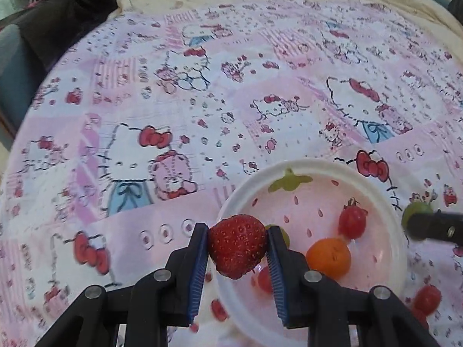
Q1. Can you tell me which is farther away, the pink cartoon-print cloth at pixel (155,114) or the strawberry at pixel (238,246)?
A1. That's the pink cartoon-print cloth.

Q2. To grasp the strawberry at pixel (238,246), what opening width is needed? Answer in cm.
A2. My estimate is 3 cm.

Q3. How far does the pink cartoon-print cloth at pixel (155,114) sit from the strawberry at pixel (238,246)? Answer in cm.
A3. About 25 cm, straight-line.

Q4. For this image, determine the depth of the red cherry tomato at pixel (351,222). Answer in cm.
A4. Roughly 21 cm from the viewpoint.

